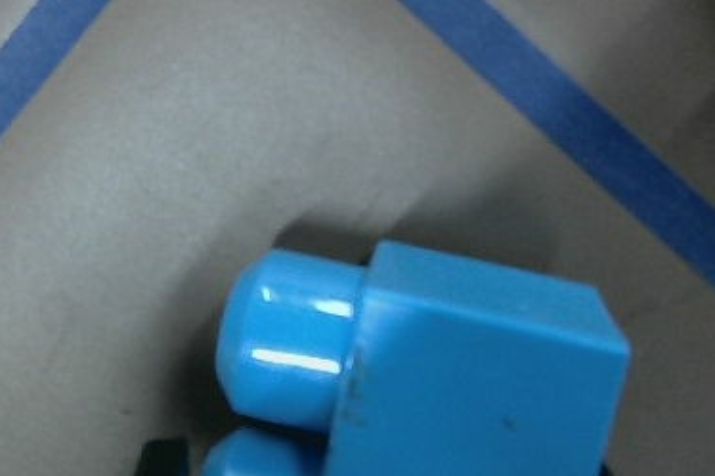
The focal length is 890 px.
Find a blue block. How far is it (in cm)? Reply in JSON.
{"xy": [461, 379], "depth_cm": 11.9}
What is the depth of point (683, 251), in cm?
15.4
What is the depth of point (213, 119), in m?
0.159
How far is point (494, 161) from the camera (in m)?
0.155
